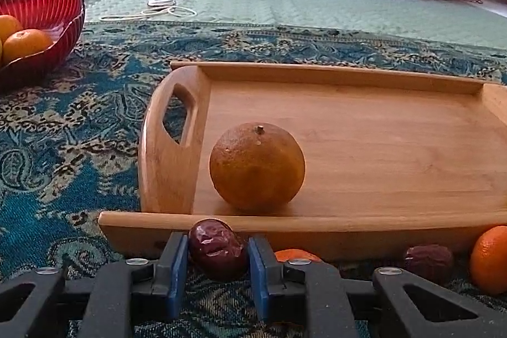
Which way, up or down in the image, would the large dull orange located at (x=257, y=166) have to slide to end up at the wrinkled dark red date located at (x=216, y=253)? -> Down.
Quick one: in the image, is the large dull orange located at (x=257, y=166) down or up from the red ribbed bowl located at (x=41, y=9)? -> Down.
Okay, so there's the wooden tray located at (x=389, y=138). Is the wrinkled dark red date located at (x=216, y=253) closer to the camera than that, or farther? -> Closer.
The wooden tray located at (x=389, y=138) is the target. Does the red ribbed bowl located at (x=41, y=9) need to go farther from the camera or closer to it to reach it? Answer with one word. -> Closer.
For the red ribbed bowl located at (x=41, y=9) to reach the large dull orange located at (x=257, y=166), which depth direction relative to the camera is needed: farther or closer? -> Closer.
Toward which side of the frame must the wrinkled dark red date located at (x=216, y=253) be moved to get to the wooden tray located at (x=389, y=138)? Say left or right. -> Right.
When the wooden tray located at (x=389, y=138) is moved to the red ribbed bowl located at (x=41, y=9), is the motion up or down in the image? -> Up.
